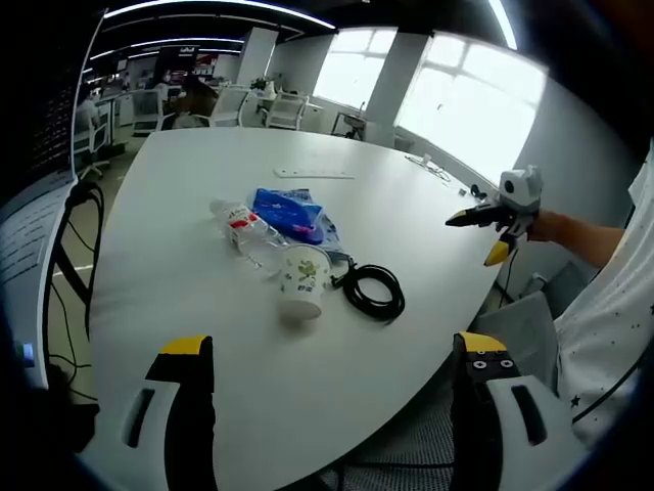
how long is the thing, the cup at (305,263)
Roughly is fine. Reply in plain English.
Answer:
Looks like 95 mm.
Give me the depth of the cup at (305,263). Roughly is fine. Reply in plain English.
Answer:
About 264 mm.
how wide would u say the cup at (305,263) is
Roughly is fine. Reply in plain English.
Answer:
Around 55 mm across.
